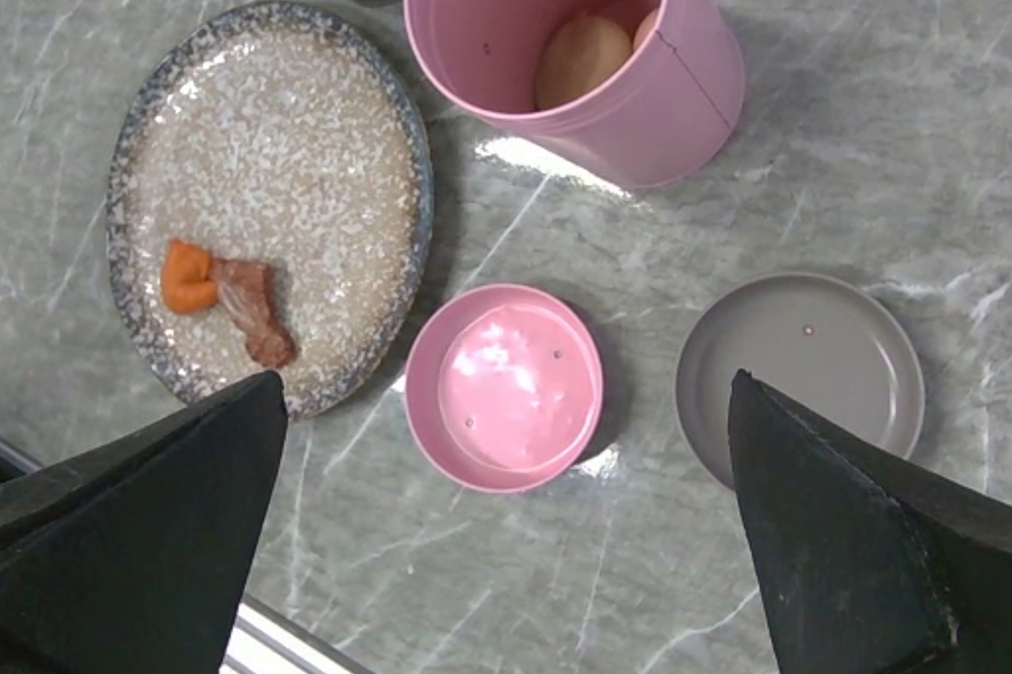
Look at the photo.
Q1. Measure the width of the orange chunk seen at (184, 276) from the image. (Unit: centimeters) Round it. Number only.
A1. 3

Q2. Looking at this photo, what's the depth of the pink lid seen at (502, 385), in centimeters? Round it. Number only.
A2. 44

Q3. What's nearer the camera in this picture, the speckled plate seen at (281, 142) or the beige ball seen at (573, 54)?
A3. beige ball

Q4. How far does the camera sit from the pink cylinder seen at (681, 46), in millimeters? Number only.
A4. 284

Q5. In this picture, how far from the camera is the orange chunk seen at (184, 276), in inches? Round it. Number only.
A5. 20

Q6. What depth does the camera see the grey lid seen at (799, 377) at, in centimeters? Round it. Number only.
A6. 38

